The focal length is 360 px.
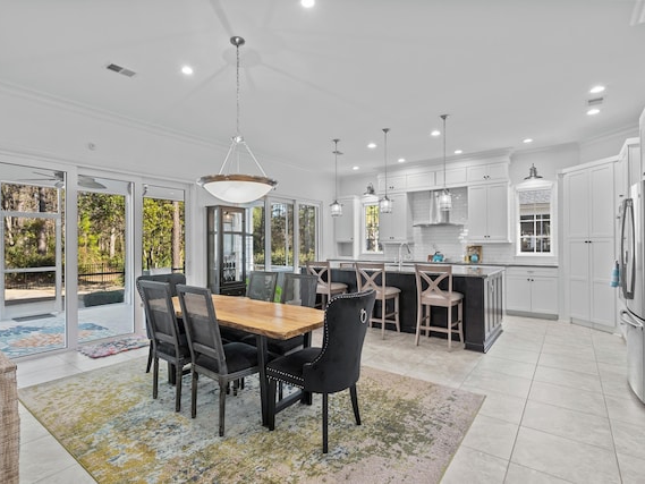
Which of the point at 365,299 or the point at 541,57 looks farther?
the point at 541,57

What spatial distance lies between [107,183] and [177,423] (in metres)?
3.29

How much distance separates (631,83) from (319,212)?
5397mm

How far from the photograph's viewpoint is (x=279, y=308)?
9.95ft

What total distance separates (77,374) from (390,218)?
19.5 ft

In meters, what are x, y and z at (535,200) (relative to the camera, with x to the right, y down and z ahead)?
(3.72, -0.74, 6.41)

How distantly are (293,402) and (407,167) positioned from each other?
5814 millimetres

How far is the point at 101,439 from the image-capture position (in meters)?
2.30

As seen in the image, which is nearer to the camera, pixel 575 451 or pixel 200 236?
pixel 575 451

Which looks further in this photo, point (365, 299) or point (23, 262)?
point (23, 262)

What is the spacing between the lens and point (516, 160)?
21.4 ft

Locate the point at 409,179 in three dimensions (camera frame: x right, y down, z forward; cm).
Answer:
(176, -127, 734)

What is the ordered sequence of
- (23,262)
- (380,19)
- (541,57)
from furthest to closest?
(23,262) → (541,57) → (380,19)

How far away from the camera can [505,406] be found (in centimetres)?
286

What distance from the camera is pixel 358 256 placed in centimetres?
822

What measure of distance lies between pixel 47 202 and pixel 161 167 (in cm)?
140

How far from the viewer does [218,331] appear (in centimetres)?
236

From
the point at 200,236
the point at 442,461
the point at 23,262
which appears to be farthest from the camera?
the point at 200,236

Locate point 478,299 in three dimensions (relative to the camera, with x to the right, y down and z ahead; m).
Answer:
(1.86, 0.69, 4.35)

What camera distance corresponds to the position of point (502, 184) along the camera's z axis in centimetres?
632

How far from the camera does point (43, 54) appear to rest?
294 centimetres

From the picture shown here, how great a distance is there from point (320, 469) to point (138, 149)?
14.1ft

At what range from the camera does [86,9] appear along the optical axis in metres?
2.38
